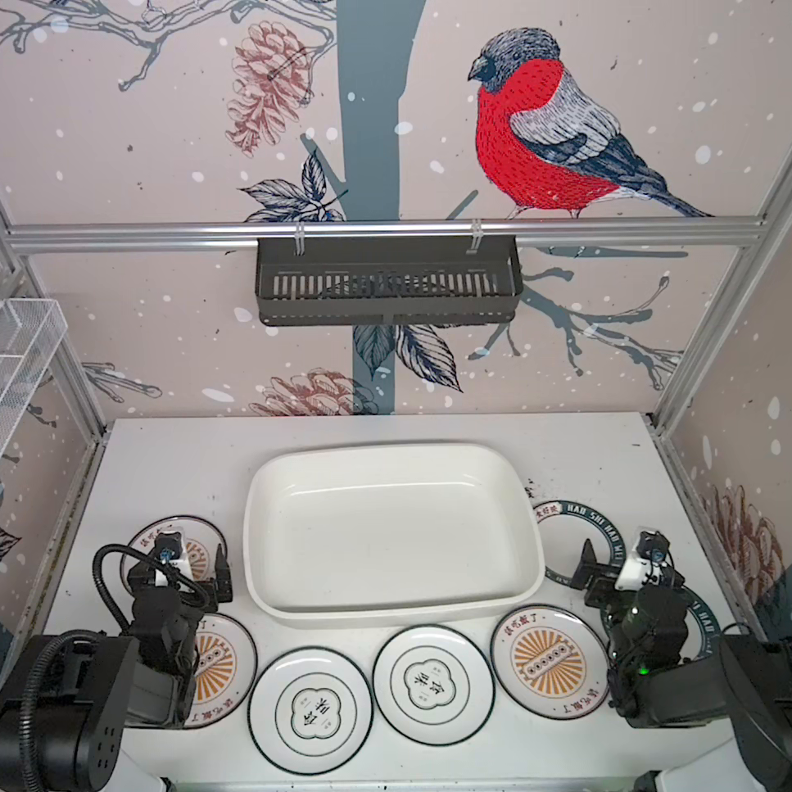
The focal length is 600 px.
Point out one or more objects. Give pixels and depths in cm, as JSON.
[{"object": "black hanging wire basket", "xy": [300, 281], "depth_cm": 95.4}]
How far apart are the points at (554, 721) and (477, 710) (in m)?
0.108
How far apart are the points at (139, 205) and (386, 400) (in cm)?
57.5
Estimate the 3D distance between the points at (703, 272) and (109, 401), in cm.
113.9
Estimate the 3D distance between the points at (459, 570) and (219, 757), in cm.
46.6
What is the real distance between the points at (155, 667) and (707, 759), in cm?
60.5
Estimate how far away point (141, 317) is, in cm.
109.0
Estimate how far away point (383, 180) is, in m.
0.921
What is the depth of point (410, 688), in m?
0.879
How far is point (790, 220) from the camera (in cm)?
91.1
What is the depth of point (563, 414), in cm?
125.9
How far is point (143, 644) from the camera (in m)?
0.695
